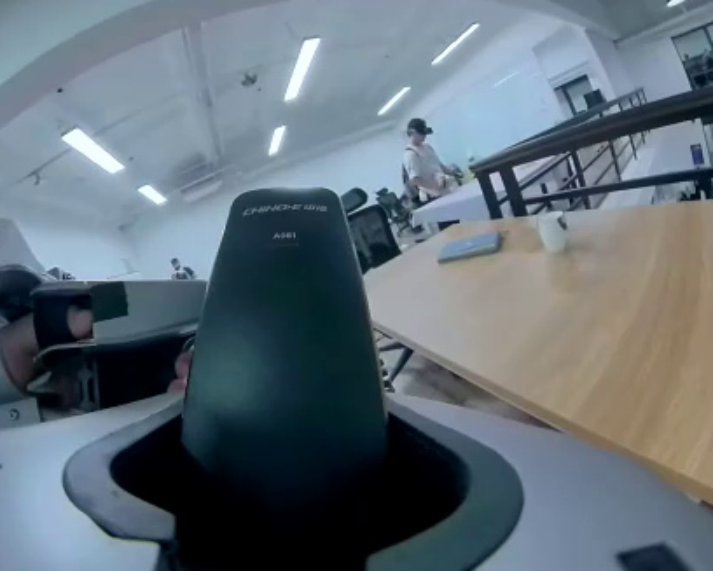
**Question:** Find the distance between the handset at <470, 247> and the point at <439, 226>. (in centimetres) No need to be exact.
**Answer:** Roughly 162 centimetres

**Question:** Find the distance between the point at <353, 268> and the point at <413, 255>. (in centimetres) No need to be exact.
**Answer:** Roughly 111 centimetres

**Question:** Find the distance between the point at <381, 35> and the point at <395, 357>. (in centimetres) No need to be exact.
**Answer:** Roughly 470 centimetres

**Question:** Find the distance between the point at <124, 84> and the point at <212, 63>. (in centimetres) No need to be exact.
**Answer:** Roughly 112 centimetres

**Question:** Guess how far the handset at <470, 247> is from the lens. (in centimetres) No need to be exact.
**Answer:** Roughly 90 centimetres

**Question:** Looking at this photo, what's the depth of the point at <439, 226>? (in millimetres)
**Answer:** Roughly 2421 millimetres

